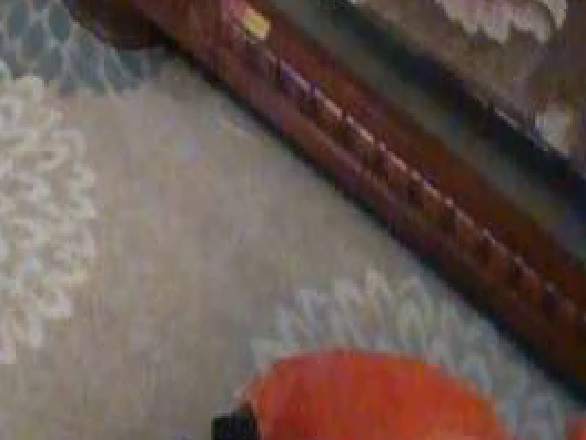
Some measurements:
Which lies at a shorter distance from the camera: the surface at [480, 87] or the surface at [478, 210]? the surface at [480, 87]
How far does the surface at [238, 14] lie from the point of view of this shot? Estimated at 74.6 centimeters.
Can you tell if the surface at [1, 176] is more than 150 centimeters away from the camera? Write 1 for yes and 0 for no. 0
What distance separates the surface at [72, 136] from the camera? Close to 76.8 centimeters.
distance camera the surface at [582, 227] Somewhere near 72.7 centimeters.
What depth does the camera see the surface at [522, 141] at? I'd estimate 70.2 centimeters.
